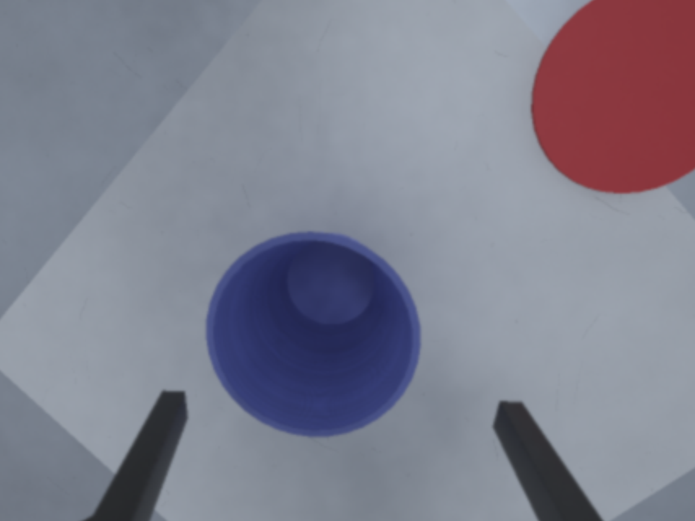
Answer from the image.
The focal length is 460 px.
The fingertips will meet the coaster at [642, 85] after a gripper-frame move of 153 millimeters to the right, 80 millimeters up and 148 millimeters forward.
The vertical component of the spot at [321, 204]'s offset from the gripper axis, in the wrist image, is 18 millimeters up.
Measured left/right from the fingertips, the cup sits 9 millimeters to the left.
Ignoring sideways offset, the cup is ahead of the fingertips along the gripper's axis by 120 millimeters.
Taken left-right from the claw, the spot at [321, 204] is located 5 millimeters to the left.
